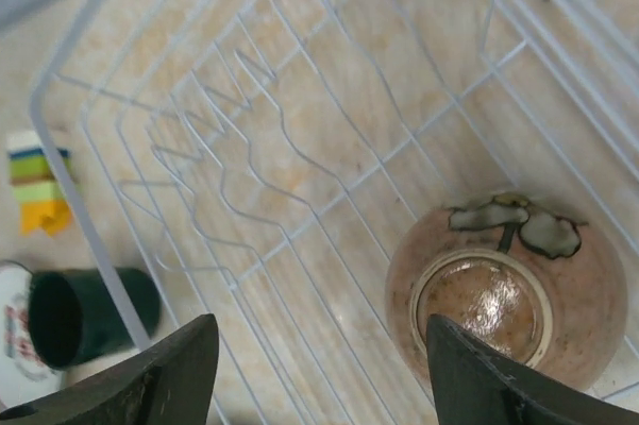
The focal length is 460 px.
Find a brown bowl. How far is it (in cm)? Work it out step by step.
Location: (503, 266)
Edge pixels: (386, 285), (626, 294)
Size in pixels = sqrt((626 - 386)^2 + (294 - 285)^2) = 240 px
True size ≈ 11.7 cm
Depth = focal length * true size / size in pixels = 460 * 11.7 / 240 = 22.4 cm
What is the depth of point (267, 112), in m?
0.38
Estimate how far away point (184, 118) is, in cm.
41.7
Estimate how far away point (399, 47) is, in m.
0.32
